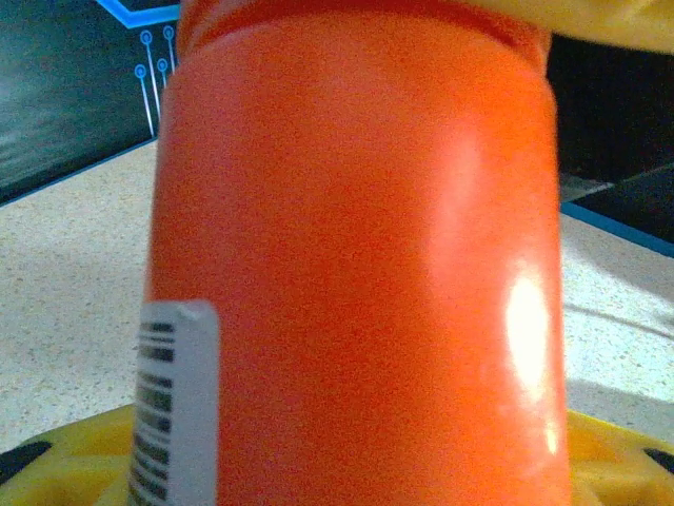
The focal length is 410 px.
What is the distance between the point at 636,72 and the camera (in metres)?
0.080

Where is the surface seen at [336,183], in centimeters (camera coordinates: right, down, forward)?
(0.0, -0.8, 4.7)

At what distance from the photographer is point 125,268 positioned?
0.406m

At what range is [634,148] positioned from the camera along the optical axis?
0.087m

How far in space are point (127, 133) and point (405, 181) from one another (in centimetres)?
62.1

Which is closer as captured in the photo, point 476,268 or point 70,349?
point 476,268

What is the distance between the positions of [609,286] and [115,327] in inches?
21.17

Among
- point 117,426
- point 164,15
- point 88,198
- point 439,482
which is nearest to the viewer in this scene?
point 439,482

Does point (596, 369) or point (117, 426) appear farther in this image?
point (596, 369)

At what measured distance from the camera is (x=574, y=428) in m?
0.065

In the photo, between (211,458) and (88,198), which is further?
(88,198)

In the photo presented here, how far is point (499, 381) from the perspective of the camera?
0.047 metres

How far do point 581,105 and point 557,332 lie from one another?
0.065 meters

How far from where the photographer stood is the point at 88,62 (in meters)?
0.482

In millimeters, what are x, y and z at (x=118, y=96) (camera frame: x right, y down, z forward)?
(-286, -204, 532)

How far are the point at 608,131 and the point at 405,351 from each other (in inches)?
3.11

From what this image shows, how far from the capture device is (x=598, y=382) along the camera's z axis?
0.383m

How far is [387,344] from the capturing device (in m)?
0.045

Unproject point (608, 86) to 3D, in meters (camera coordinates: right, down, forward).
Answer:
(0.058, -0.035, 0.086)

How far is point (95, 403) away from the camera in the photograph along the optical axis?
307 mm

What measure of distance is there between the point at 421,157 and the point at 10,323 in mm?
420

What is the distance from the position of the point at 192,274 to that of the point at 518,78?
0.049 metres

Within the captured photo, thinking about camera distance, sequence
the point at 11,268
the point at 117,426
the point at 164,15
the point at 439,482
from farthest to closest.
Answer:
1. the point at 164,15
2. the point at 11,268
3. the point at 117,426
4. the point at 439,482
